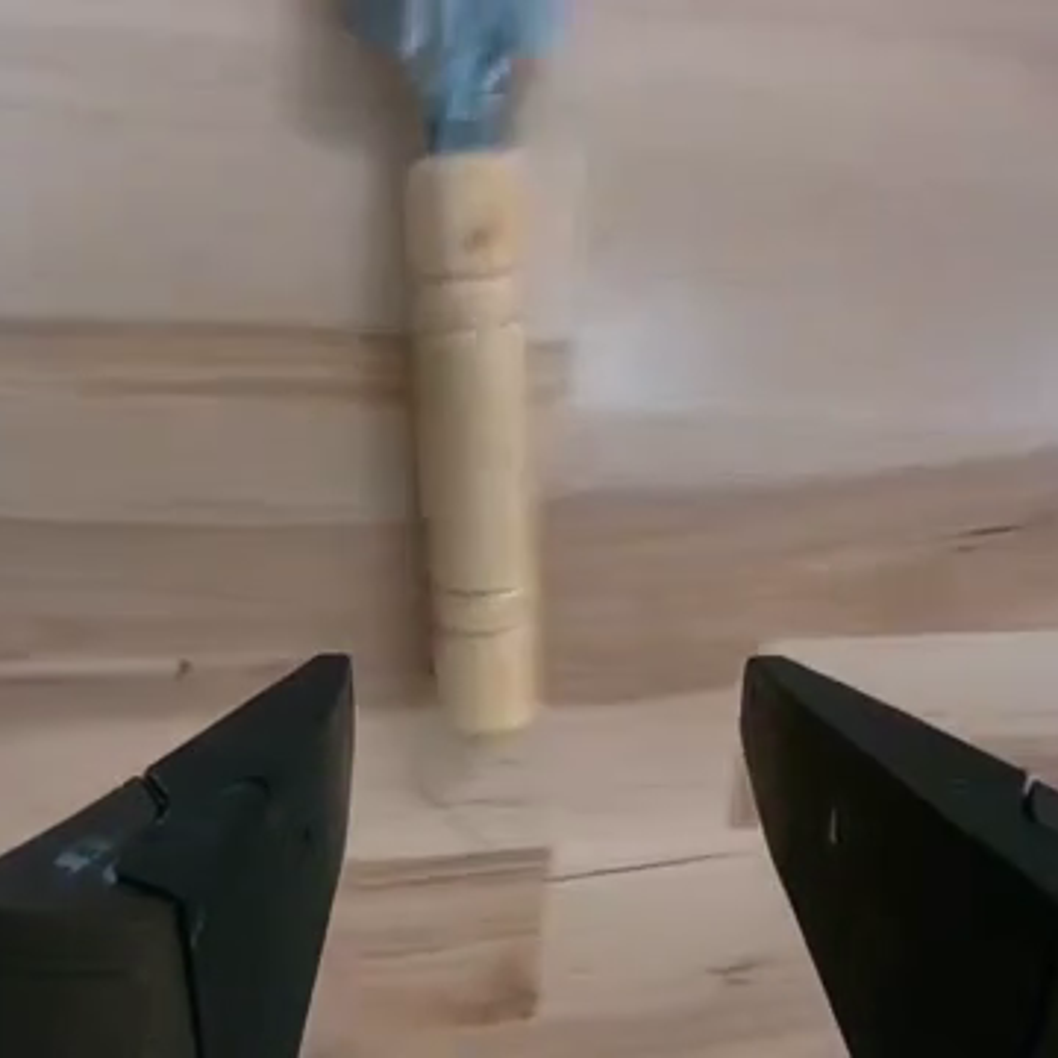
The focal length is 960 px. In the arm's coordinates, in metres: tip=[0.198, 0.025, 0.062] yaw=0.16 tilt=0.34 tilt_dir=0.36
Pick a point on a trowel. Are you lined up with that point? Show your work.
Trowel: at (474, 442)
Going straight down, the gripper lands at: (391, 545)
Error right in the image ≈ 0.011 m
Error up in the image ≈ 0.020 m
Image right, in the arm's axes = (cos(yaw), sin(yaw)) = (cos(0.16), sin(0.16)) = (0.987, 0.159)
Image up, in the arm's axes = (-sin(yaw), cos(yaw)) = (-0.159, 0.987)
Move = error right * image right + error up * image up = 0.011 * (0.987, 0.159) + 0.020 * (-0.159, 0.987) = (0.008, 0.021) m
New position = tip + move = (0.198, 0.025) + (0.008, 0.021) = (0.206, 0.046) m
Distance to move = sqrt(0.008^2 + 0.021^2) = 0.022 m
Lined up (within 0.02 m)? 0.022 >= 0.02, so no
